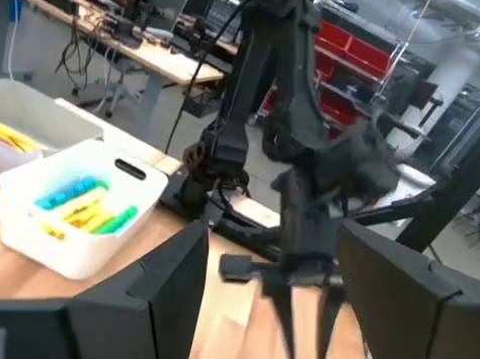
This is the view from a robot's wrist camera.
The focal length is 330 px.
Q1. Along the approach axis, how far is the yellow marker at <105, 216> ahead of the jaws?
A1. roughly 12.9 in

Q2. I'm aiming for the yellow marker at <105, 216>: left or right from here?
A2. left

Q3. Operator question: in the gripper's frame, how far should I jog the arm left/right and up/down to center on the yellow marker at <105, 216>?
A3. left by 8.3 in and down by 6.1 in

